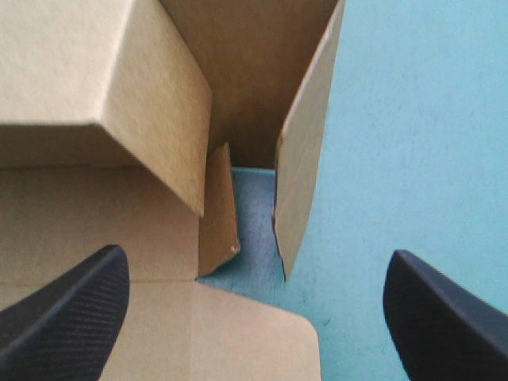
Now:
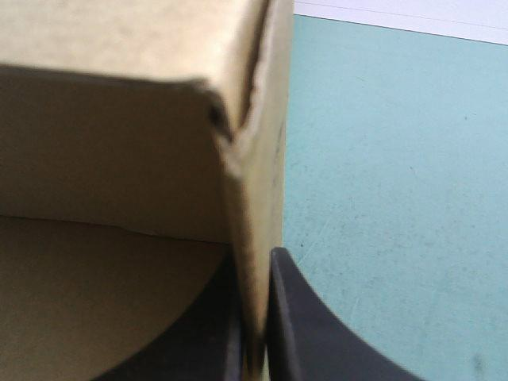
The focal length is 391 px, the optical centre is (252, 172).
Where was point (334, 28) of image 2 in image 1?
out of view
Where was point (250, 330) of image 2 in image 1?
on the gripper
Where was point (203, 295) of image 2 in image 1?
on the gripper
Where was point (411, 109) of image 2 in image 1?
out of view
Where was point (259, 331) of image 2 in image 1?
on the gripper
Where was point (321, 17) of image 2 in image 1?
out of view
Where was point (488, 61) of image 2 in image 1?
out of view
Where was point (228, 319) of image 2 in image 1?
on the gripper
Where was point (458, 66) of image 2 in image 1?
out of view
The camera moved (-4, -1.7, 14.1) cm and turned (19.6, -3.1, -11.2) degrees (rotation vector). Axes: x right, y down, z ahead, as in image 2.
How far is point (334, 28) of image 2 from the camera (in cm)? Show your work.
Match in image 1: out of view, so can't triangulate
Depth ≈ 45.6 cm
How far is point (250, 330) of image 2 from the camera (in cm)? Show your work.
Match in image 1: it moves with the camera, so can't triangulate
Depth ≈ 9.0 cm
